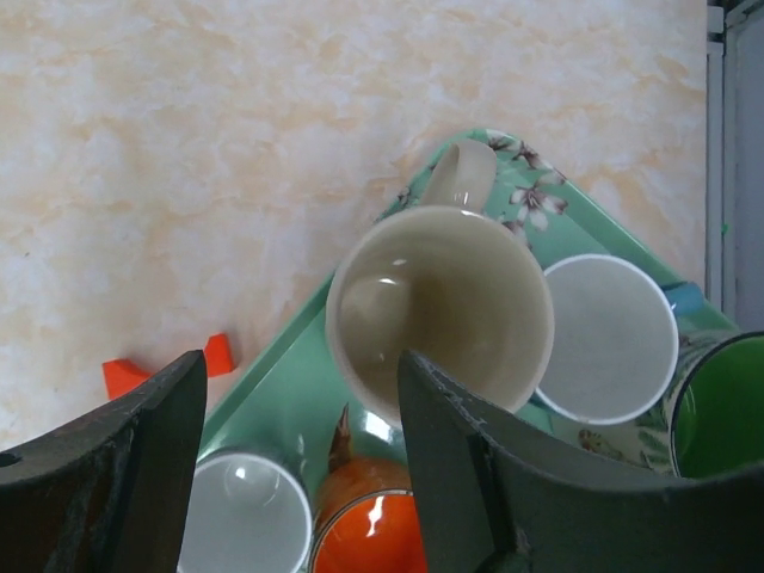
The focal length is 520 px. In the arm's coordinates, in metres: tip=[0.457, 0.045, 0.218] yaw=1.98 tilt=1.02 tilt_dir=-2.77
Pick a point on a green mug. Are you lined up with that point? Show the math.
Green mug: at (734, 417)
Spot straight below the gripper: (291, 366)
Error right in the image ≈ 0.263 m
Error up in the image ≈ -0.030 m
Image right, in the arm's axes = (cos(yaw), sin(yaw)) = (cos(1.98), sin(1.98)) = (-0.398, 0.917)
Image up, in the arm's axes = (-sin(yaw), cos(yaw)) = (-0.917, -0.398)
Move = error right × image right + error up × image up = 0.263 × (-0.398, 0.917) + (-0.030) × (-0.917, -0.398) = (-0.077, 0.253) m
Target = tip + move = (0.457, 0.045) + (-0.077, 0.253) = (0.380, 0.298) m
Distance to move = √((-0.077)² + 0.253²) = 0.264 m
Lined up (within 0.02 m)? 0.264 ≥ 0.02, so no
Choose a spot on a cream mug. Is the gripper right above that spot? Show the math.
Cream mug: at (411, 289)
Spot straight below the gripper: (291, 366)
Error right in the image ≈ 0.073 m
Error up in the image ≈ 0.048 m
Image right, in the arm's axes = (cos(yaw), sin(yaw)) = (cos(1.98), sin(1.98)) = (-0.398, 0.917)
Image up, in the arm's axes = (-sin(yaw), cos(yaw)) = (-0.917, -0.398)
Move = error right × image right + error up × image up = 0.073 × (-0.398, 0.917) + 0.048 × (-0.917, -0.398) = (-0.073, 0.048) m
Target = tip + move = (0.457, 0.045) + (-0.073, 0.048) = (0.384, 0.093) m
Distance to move = √((-0.073)² + 0.048²) = 0.087 m
Lined up (within 0.02 m)? 0.087 ≥ 0.02, so no
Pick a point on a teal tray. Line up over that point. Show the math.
Teal tray: at (278, 412)
Spot straight below the gripper: (291, 366)
Error right in the image ≈ -0.008 m
Error up in the image ≈ -0.029 m
Image right, in the arm's axes = (cos(yaw), sin(yaw)) = (cos(1.98), sin(1.98)) = (-0.398, 0.917)
Image up, in the arm's axes = (-sin(yaw), cos(yaw)) = (-0.917, -0.398)
Move = error right × image right + error up × image up = -0.008 × (-0.398, 0.917) + (-0.029) × (-0.917, -0.398) = (0.030, 0.004) m
Target = tip + move = (0.457, 0.045) + (0.030, 0.004) = (0.487, 0.049) m
Distance to move = √(0.030² + 0.004²) = 0.030 m
Lined up to begin with (within 0.02 m)? 0.030 ≥ 0.02, so no
